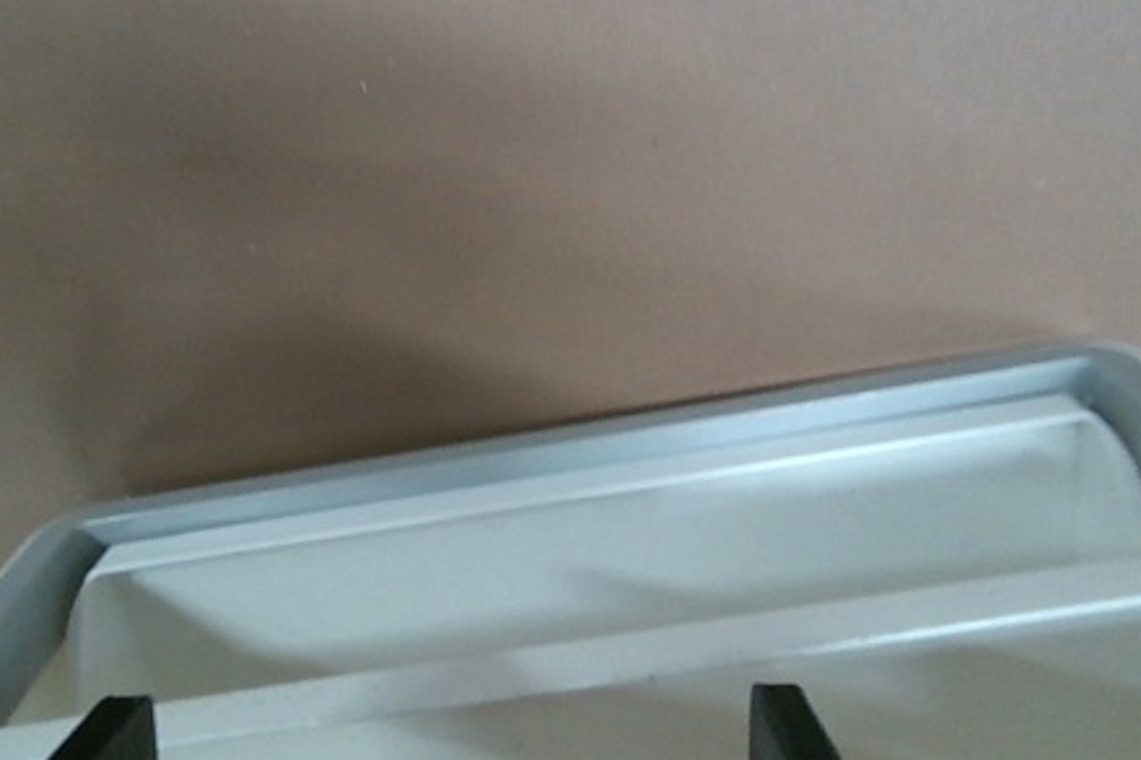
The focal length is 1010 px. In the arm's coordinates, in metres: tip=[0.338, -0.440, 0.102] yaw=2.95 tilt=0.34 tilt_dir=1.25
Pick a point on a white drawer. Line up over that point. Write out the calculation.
White drawer: at (727, 649)
Where the gripper would land: (466, 670)
Offset right in the image ≈ 0.044 m
Offset up in the image ≈ 0.003 m
Image right, in the arm's axes = (cos(yaw), sin(yaw)) = (cos(2.95), sin(2.95)) = (-0.982, 0.190)
Image up, in the arm's axes = (-sin(yaw), cos(yaw)) = (-0.190, -0.982)
Move = offset right · image right + offset up · image up = 0.044 · (-0.982, 0.190) + 0.003 · (-0.190, -0.982) = (-0.044, 0.005) m
Goal = tip + move = (0.338, -0.440) + (-0.044, 0.005) = (0.294, -0.435) m
Length of the move = √((-0.044)² + 0.005²) = 0.044 m
Already lined up (within 0.02 m)? 0.044 ≥ 0.02, so no
